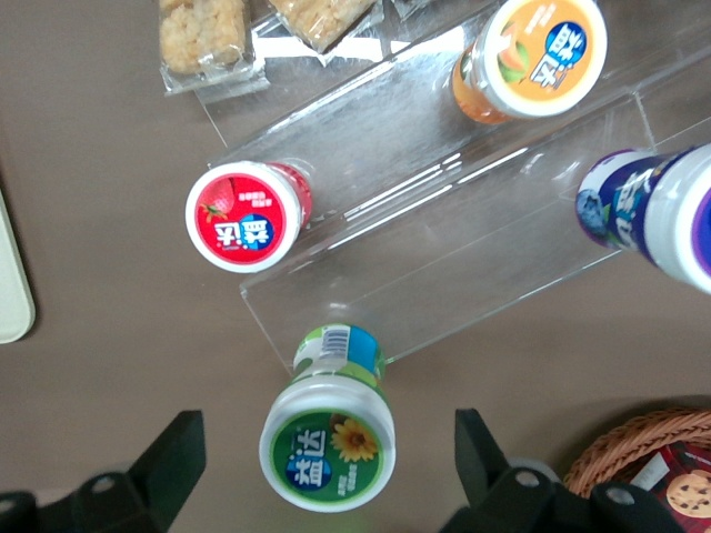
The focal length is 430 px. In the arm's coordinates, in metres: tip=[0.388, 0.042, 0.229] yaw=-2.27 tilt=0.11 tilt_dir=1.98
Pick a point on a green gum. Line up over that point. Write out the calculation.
Green gum: at (329, 442)
Going straight down, the gripper lands at: (337, 396)
Error right in the image ≈ -0.003 m
Error up in the image ≈ -0.017 m
Image right, in the arm's axes = (cos(yaw), sin(yaw)) = (cos(-2.27), sin(-2.27)) = (-0.644, -0.765)
Image up, in the arm's axes = (-sin(yaw), cos(yaw)) = (0.765, -0.644)
Move = error right × image right + error up × image up = -0.003 × (-0.644, -0.765) + (-0.017) × (0.765, -0.644) = (-0.011, 0.013) m
Goal = tip + move = (0.388, 0.042) + (-0.011, 0.013) = (0.377, 0.055) m
Length of the move = √((-0.011)² + 0.013²) = 0.017 m
Lined up before moving (within 0.02 m)? 0.017 < 0.02, so yes
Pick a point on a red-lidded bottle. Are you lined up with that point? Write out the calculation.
Red-lidded bottle: at (242, 214)
Going straight down, the gripper lands at: (337, 396)
Error right in the image ≈ -0.050 m
Error up in the image ≈ 0.065 m
Image right, in the arm's axes = (cos(yaw), sin(yaw)) = (cos(-2.27), sin(-2.27)) = (-0.644, -0.765)
Image up, in the arm's axes = (-sin(yaw), cos(yaw)) = (0.765, -0.644)
Move = error right × image right + error up × image up = -0.050 × (-0.644, -0.765) + 0.065 × (0.765, -0.644) = (0.082, -0.004) m
Goal = tip + move = (0.388, 0.042) + (0.082, -0.004) = (0.470, 0.038) m
Length of the move = √(0.082² + (-0.004)²) = 0.082 m
Lined up (within 0.02 m)? 0.082 ≥ 0.02, so no
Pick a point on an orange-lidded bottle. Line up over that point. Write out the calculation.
Orange-lidded bottle: at (539, 56)
Going straight down, the gripper lands at: (337, 396)
Error right in the image ≈ 0.088 m
Error up in the image ≈ 0.134 m
Image right, in the arm's axes = (cos(yaw), sin(yaw)) = (cos(-2.27), sin(-2.27)) = (-0.644, -0.765)
Image up, in the arm's axes = (-sin(yaw), cos(yaw)) = (0.765, -0.644)
Move = error right × image right + error up × image up = 0.088 × (-0.644, -0.765) + 0.134 × (0.765, -0.644) = (0.046, -0.154) m
Goal = tip + move = (0.388, 0.042) + (0.046, -0.154) = (0.434, -0.112) m
Length of the move = √(0.046² + (-0.154)²) = 0.161 m
Lined up before moving (within 0.02 m)? 0.161 ≥ 0.02, so no
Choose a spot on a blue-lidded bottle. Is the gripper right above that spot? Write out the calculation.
Blue-lidded bottle: at (657, 217)
Going straight down, the gripper lands at: (337, 396)
Error right in the image ≈ 0.118 m
Error up in the image ≈ 0.068 m
Image right, in the arm's axes = (cos(yaw), sin(yaw)) = (cos(-2.27), sin(-2.27)) = (-0.644, -0.765)
Image up, in the arm's axes = (-sin(yaw), cos(yaw)) = (0.765, -0.644)
Move = error right × image right + error up × image up = 0.118 × (-0.644, -0.765) + 0.068 × (0.765, -0.644) = (-0.024, -0.134) m
Goal = tip + move = (0.388, 0.042) + (-0.024, -0.134) = (0.364, -0.092) m
Length of the move = √((-0.024)² + (-0.134)²) = 0.136 m
Lined up (within 0.02 m)? 0.136 ≥ 0.02, so no
